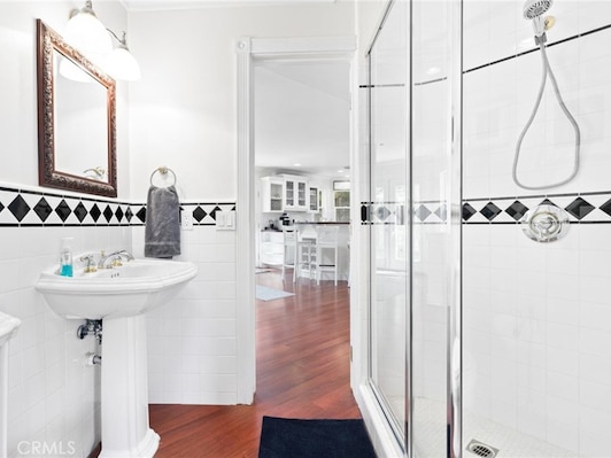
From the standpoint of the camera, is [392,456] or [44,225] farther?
[392,456]

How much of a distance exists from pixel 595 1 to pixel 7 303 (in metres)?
2.45

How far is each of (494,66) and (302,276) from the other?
471 cm

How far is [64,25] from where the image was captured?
3.97ft

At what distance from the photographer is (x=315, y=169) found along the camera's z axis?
24.7 ft

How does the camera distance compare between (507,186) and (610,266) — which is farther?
(507,186)

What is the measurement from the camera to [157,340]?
67.5 inches

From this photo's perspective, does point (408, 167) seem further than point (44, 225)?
Yes

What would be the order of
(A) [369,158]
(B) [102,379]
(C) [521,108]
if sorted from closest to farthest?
(B) [102,379] → (C) [521,108] → (A) [369,158]

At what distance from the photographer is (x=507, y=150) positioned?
1.56 m

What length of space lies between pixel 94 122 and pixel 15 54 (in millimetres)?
427

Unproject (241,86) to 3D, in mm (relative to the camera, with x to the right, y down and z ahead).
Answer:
(-372, -817, 1714)

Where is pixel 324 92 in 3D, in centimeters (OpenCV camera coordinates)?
(18, -139, 310)

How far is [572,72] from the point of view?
1364 millimetres

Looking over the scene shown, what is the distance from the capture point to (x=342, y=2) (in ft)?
5.82

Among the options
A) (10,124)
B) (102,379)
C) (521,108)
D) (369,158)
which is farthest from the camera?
(369,158)

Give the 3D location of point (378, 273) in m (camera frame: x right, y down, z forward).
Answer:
(0.40, 0.25, 1.75)

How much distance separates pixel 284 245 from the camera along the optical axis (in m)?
6.59

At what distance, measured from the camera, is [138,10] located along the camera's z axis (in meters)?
1.70

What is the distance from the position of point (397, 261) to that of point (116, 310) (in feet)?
4.12

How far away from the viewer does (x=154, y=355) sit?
1.72 meters

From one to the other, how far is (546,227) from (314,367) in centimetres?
162

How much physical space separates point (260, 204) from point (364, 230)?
5417mm
